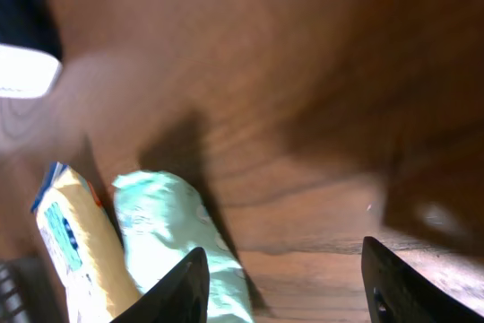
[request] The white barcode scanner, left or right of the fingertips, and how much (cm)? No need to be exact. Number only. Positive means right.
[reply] -19
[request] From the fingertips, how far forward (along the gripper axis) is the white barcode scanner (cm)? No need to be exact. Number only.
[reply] 16
